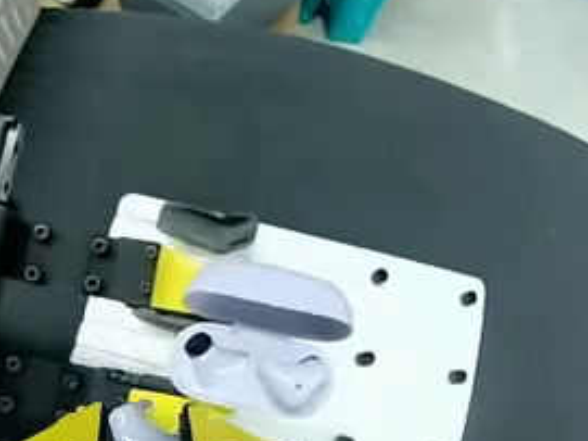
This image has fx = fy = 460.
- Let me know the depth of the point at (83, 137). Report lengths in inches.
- 13.6 inches
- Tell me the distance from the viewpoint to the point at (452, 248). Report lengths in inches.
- 14.5 inches
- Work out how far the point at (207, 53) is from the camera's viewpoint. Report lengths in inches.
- 15.5 inches
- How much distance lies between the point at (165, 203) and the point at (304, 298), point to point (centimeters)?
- 23.2 centimeters
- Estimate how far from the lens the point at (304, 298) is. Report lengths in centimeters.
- 11.9 centimeters
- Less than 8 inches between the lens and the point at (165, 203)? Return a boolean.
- false
